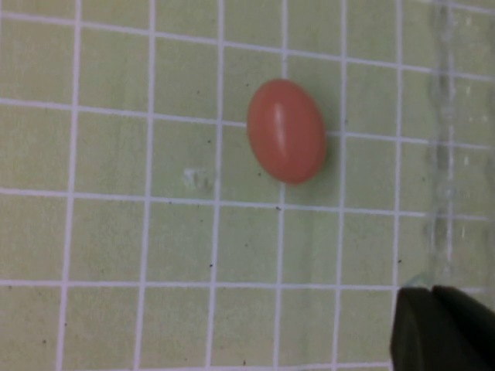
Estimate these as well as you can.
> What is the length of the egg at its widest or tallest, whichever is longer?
5.9 centimeters
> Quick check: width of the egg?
4.2 centimeters
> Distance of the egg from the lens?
25.0 centimeters
